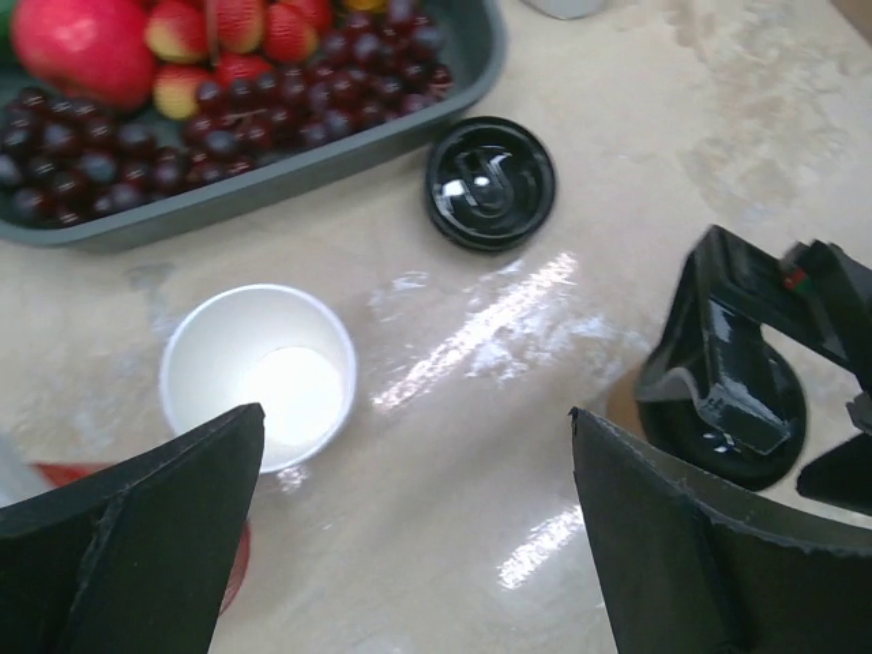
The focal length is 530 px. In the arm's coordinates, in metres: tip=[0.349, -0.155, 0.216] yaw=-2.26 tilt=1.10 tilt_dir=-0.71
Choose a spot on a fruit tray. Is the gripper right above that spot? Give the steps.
Fruit tray: pixel (473, 53)
Where the gripper would land: (415, 450)
Gap right in the image ≈ 0.038 m
Gap up in the image ≈ 0.283 m
Image right, in the arm's axes = (cos(yaw), sin(yaw)) = (cos(-2.26), sin(-2.26)) = (-0.636, -0.772)
Image up, in the arm's axes = (-sin(yaw), cos(yaw)) = (0.772, -0.636)
Move = gap right × image right + gap up × image up = 0.038 × (-0.636, -0.772) + 0.283 × (0.772, -0.636) = (0.194, -0.209) m
New position = tip + move = (0.349, -0.155) + (0.194, -0.209) = (0.543, -0.364) m
Length of the move = √(0.194² + (-0.209)²) = 0.285 m
Lined up (within 0.02 m)? 0.285 ≥ 0.02, so no
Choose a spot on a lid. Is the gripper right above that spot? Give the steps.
Lid: pixel (492, 183)
Where the gripper would land: (415, 450)
Gap right in the image ≈ 0.050 m
Gap up in the image ≈ 0.180 m
Image right, in the arm's axes = (cos(yaw), sin(yaw)) = (cos(-2.26), sin(-2.26)) = (-0.636, -0.772)
Image up, in the arm's axes = (-sin(yaw), cos(yaw)) = (0.772, -0.636)
Move = gap right × image right + gap up × image up = 0.050 × (-0.636, -0.772) + 0.180 × (0.772, -0.636) = (0.107, -0.153) m
New position = tip + move = (0.349, -0.155) + (0.107, -0.153) = (0.456, -0.308) m
Length of the move = √(0.107² + (-0.153)²) = 0.187 m
Lined up (within 0.02 m)? 0.187 ≥ 0.02, so no
